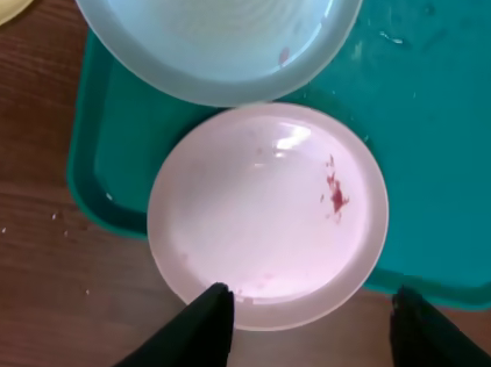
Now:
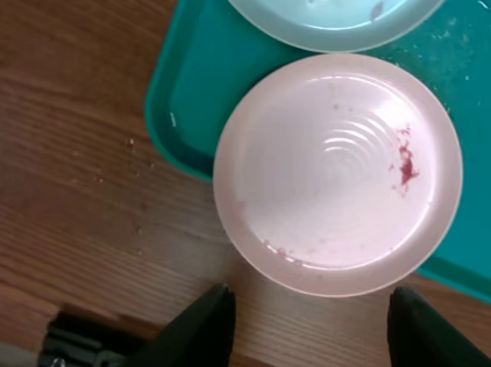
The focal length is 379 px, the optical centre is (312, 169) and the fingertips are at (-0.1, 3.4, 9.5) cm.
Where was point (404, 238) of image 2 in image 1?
[346, 259]
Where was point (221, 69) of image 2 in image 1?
[140, 130]
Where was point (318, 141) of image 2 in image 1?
[248, 185]
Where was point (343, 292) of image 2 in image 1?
[298, 320]
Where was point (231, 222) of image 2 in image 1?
[172, 274]
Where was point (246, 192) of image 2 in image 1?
[186, 243]
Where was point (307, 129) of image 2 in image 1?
[235, 176]
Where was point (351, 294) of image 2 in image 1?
[307, 321]
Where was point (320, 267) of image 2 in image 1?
[271, 301]
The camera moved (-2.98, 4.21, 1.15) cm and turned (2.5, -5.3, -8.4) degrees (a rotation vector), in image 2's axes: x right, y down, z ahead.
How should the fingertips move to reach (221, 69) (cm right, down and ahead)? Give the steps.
Match in image 1: (140, 130)
Lens distortion: small
Without the rotation = (140, 130) rotated by (-2.5, 5.3, 8.4) degrees = (187, 127)
Disparity in y = 127 - 69 = 58 px
Pixels from centre = 127 - 169 = -42 px
Depth = (focal length · move down - pixels from centre · move ahead) / disparity = (379 · 4.21 - (-42) · 1.15) / 58 = (1595.59 - (-48.3)) / 58 = 1643.89 / 58 = 28.3 cm
Right of the camera = (x - centre x) · depth / focal length = (221 - 312) · 28.3 / 379 = -6.8 cm
Down from the camera = (y - centre y) · depth / focal length = (69 - 169) · 28.3 / 379 = -7.5 cm
From the fingertips = (right, down, depth) - fingertips = (-6.8, -7.5, 28.3) - (-0.1, 3.4, 9.5) = (-6.7, -10.9, 18.8) cm
Between the fingers? no
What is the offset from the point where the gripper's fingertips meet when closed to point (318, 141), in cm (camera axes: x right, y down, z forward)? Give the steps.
Match in image 1: (248, 185)
Lens distortion: small
Without the rotation = (248, 185) rotated by (-2.5, 5.3, 8.4) degrees = (281, 194)
Disparity in y = 194 - 141 = 53 px
Pixels from centre = 194 - 169 = 25 px
Depth = (focal length · move down - pixels from centre · move ahead) / disparity = (379 · 4.21 - 25 · 1.15) / 53 = (1595.59 - 28.75) / 53 = 1566.84 / 53 = 29.6 cm
Right of the camera = (x - centre x) · depth / focal length = (318 - 312) · 29.6 / 379 = 0.5 cm
Down from the camera = (y - centre y) · depth / focal length = (141 - 169) · 29.6 / 379 = -2.2 cm
From the fingertips = (right, down, depth) - fingertips = (0.5, -2.2, 29.6) - (-0.1, 3.4, 9.5) = (0.6, -5.6, 20.1) cm
Between the fingers? no
